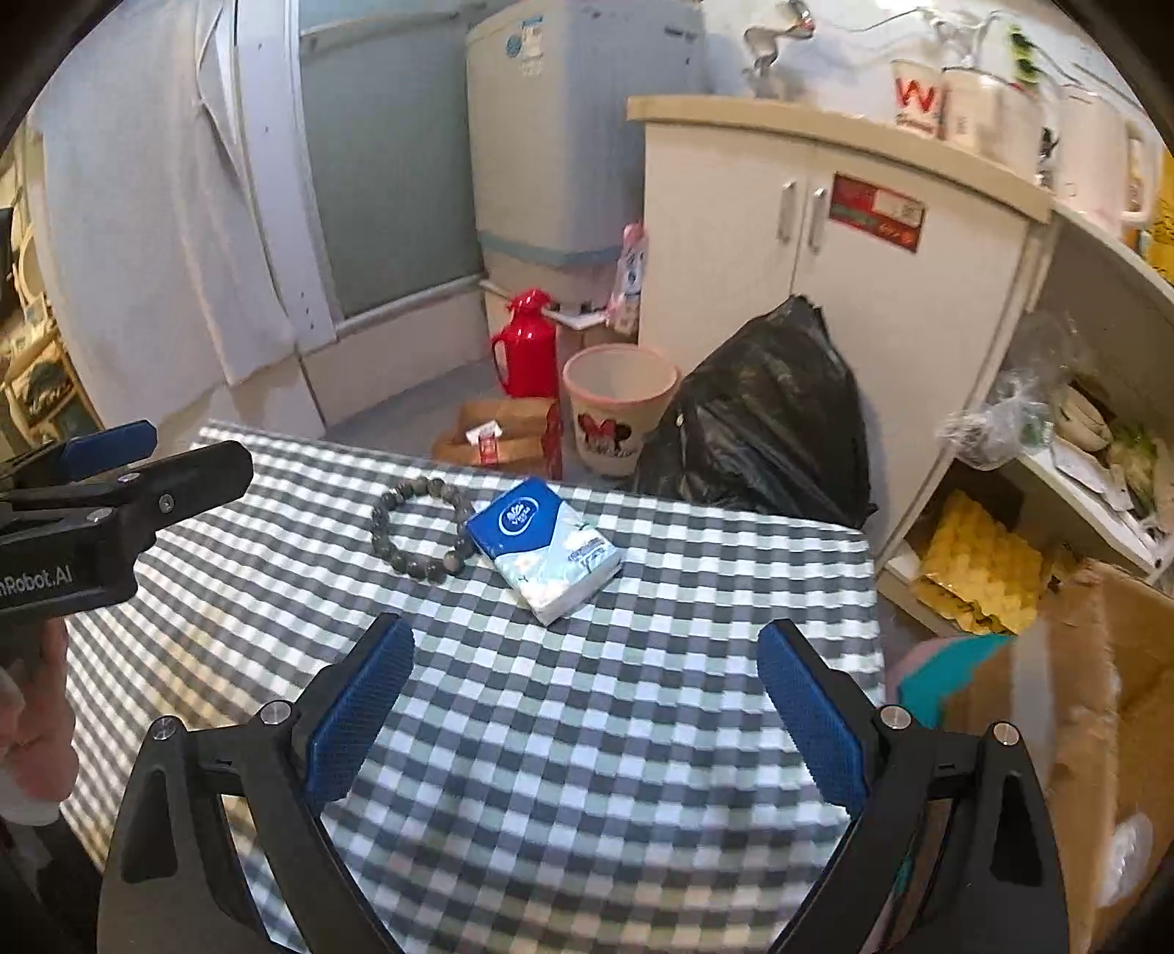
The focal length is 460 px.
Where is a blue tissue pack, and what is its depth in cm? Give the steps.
Location: (556, 561)
Edge pixels: (505, 578), (581, 516)
Span in the image = √((581 − 505)² + (578 − 516)²) = 98 px
Real span ≈ 5.2 cm
Distance = focal length × real span / span in the image = 460 × 5.2 / 98 = 24.4 cm
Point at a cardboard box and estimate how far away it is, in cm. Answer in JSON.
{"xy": [527, 445], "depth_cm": 73.7}
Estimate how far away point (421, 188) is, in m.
0.968
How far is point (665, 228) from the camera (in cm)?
76.3
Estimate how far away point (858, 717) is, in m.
0.067
